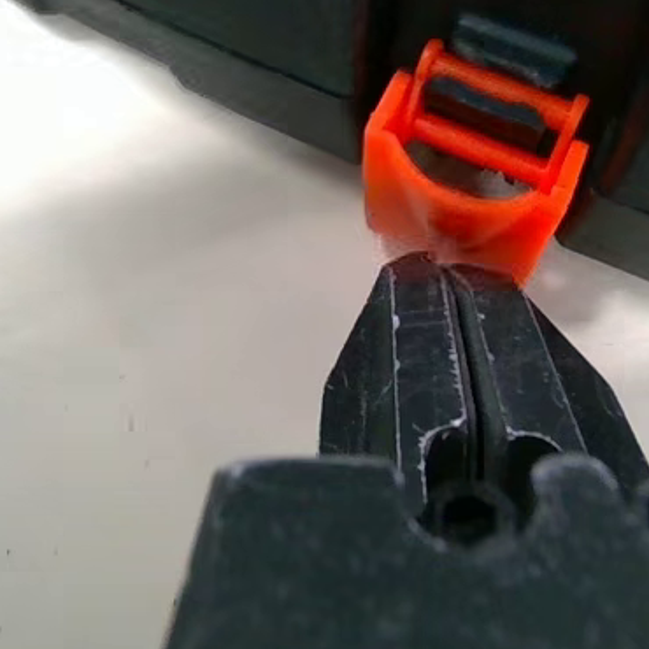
Tell me the width of the orange latch @ (502,235) in the real world.
A. 26 millimetres
B. 14 millimetres
Answer: A. 26 millimetres
Can you tell how far the orange latch @ (502,235) is from the camera?
A. 39 millimetres
B. 85 millimetres
Answer: B. 85 millimetres
